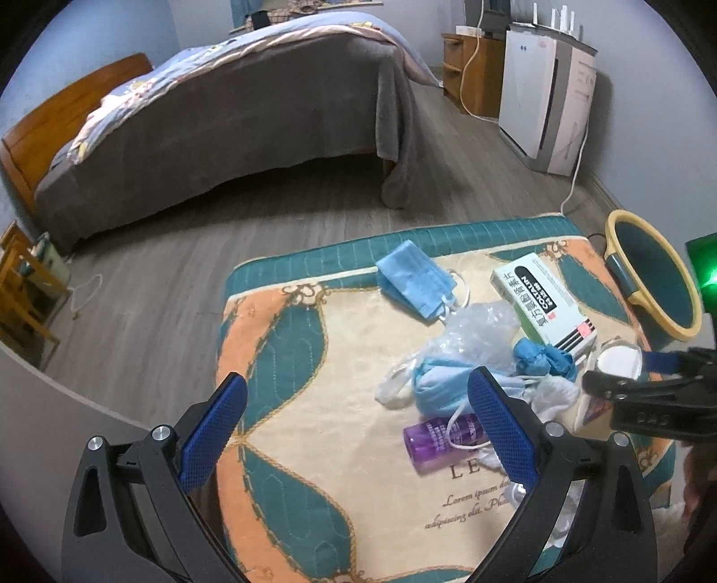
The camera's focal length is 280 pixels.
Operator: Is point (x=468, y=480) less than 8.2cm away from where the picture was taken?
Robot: no
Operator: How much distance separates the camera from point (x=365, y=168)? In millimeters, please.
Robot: 885mm
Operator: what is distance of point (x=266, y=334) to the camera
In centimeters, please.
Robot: 27.4cm
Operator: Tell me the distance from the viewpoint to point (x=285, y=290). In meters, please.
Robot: 0.298m
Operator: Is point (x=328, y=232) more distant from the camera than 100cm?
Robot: no
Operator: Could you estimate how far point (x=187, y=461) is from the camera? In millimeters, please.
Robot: 57mm
